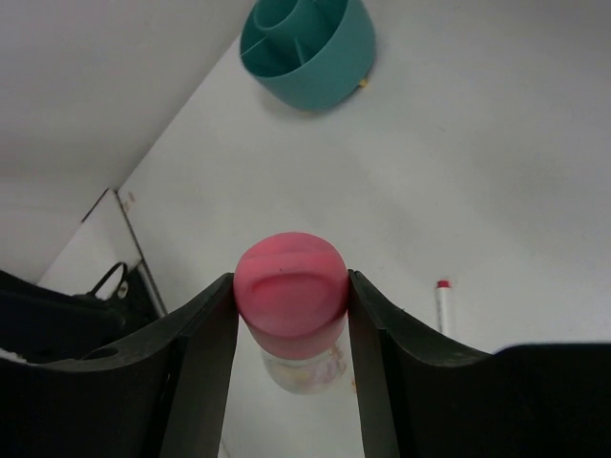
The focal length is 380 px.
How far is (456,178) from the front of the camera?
0.371 m

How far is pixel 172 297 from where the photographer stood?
548 mm

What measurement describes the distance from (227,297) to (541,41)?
0.403 meters

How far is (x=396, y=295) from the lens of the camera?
1.230ft

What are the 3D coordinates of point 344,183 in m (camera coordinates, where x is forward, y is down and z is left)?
(0.440, -0.056, -0.043)

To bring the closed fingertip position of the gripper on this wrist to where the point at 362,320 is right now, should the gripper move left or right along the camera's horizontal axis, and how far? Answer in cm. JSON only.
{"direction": "right", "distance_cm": 2.1}

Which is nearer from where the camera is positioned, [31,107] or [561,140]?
[561,140]

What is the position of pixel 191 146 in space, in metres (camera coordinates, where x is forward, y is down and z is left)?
(0.611, -0.138, 0.188)

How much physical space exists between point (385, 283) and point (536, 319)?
13.5 cm

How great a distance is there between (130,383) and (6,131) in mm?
680

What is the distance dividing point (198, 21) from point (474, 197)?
0.504 metres

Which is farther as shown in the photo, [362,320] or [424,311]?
[424,311]

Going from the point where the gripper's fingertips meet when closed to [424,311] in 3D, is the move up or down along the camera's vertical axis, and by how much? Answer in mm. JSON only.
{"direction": "down", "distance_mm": 57}

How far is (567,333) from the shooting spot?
0.969 feet

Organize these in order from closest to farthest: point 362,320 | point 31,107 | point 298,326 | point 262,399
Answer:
point 362,320 < point 298,326 < point 262,399 < point 31,107

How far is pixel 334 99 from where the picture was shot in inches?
17.49

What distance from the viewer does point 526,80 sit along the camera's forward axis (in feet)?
1.177

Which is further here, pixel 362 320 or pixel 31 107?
pixel 31 107

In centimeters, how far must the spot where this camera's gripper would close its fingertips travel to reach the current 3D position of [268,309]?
2.3

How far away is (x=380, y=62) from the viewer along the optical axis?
454 millimetres

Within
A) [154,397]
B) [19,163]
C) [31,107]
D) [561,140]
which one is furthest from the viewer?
[19,163]

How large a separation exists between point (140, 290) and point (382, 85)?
1.478ft

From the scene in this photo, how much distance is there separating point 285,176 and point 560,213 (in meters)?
0.303

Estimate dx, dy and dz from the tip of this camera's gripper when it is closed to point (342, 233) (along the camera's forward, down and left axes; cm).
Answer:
(27.5, -1.7, -4.4)

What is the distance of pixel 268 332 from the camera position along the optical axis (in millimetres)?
129

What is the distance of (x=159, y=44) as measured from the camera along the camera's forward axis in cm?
58.5

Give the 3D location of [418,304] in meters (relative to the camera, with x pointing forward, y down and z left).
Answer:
(0.361, 0.070, -0.107)
